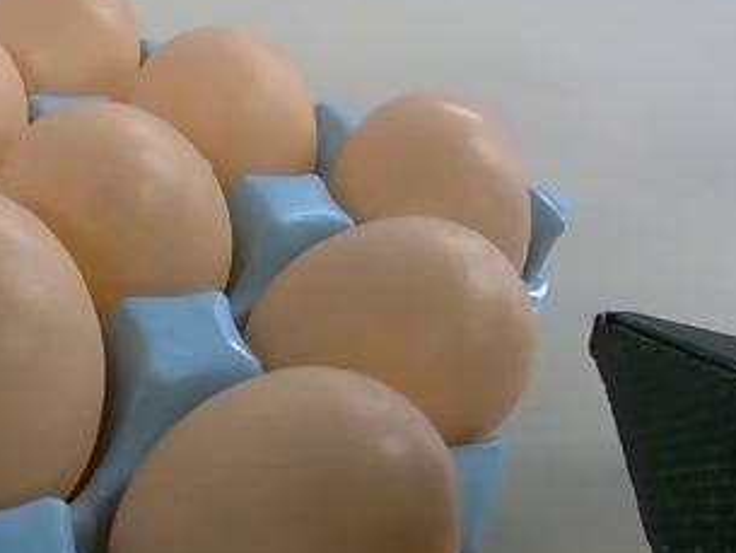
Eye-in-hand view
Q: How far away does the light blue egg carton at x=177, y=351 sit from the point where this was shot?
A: Around 12.6 centimeters.
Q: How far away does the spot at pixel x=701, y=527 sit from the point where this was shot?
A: Around 8.7 centimeters.
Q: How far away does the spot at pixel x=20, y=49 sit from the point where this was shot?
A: Around 18.4 centimeters.
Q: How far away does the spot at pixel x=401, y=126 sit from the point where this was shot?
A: Around 19.0 centimeters.
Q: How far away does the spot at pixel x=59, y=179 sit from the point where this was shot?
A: Around 14.2 centimeters.
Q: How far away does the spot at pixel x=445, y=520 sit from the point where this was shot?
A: Around 10.4 centimeters.
